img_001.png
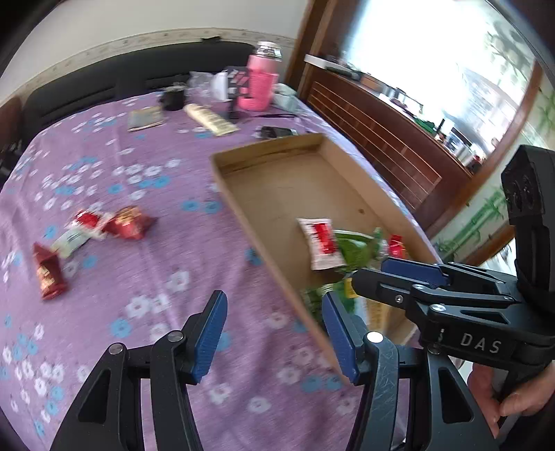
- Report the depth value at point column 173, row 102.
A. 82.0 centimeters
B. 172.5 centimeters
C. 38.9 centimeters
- C
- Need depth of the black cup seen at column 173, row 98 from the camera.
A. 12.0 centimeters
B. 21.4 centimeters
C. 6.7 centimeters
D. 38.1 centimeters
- D
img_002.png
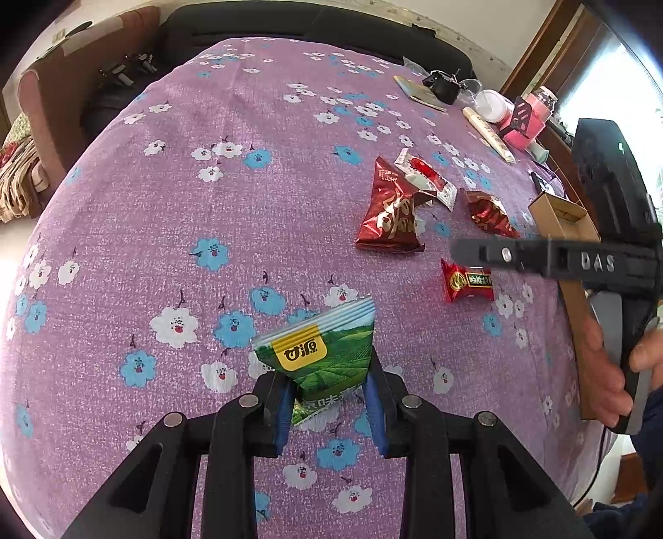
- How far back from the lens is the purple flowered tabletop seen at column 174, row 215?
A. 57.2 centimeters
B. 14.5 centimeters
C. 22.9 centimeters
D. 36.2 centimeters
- B
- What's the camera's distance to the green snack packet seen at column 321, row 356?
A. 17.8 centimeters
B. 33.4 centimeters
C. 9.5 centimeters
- C
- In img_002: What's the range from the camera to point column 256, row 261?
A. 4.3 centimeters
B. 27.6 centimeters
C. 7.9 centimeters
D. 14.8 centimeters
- D
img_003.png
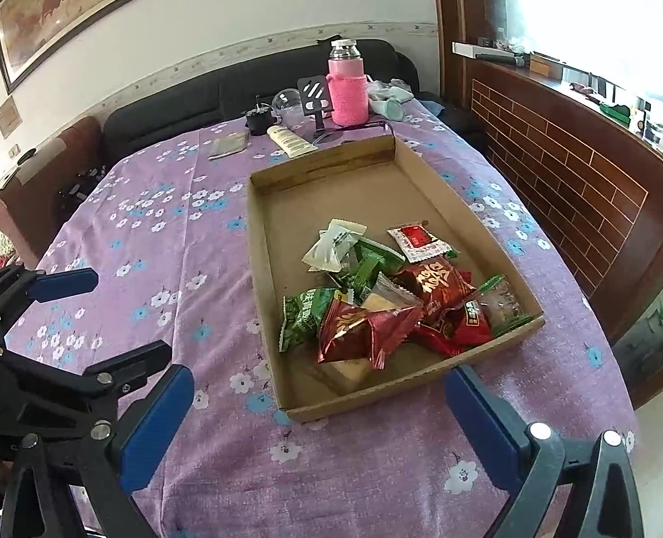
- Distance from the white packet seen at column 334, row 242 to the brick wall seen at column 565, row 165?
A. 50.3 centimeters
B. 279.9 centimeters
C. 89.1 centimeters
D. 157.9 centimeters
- C
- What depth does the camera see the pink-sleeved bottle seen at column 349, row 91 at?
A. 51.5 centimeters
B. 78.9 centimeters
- A
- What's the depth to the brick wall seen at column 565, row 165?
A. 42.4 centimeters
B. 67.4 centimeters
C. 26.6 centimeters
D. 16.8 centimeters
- B
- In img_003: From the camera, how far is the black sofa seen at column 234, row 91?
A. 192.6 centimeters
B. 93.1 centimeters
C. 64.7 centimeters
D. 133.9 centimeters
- D
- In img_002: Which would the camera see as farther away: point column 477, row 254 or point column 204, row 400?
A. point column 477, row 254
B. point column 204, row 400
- A
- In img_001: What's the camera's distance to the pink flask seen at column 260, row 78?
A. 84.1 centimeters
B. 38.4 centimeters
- B
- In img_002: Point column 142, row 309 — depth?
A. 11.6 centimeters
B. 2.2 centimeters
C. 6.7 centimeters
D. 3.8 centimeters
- A
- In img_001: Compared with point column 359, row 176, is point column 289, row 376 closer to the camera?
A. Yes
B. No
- A
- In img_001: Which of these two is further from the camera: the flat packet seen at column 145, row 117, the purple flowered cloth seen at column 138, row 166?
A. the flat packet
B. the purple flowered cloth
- A
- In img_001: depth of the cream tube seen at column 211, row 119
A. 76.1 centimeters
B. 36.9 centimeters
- B
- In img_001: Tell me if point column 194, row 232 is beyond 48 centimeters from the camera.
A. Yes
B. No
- B
